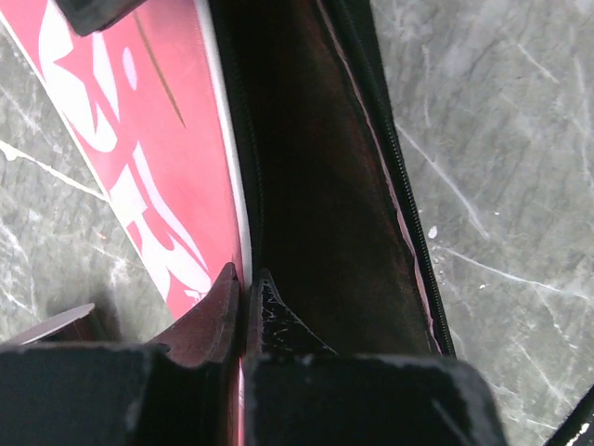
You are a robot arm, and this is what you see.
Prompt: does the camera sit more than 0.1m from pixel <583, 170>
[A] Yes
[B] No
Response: A

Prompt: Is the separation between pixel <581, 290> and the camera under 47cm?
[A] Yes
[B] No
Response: A

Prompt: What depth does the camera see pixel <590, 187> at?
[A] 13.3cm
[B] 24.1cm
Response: B

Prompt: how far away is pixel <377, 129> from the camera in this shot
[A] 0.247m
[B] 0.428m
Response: A

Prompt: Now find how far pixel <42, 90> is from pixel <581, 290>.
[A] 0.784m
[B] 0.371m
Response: B

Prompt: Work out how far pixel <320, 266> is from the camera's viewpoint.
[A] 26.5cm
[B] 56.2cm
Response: A

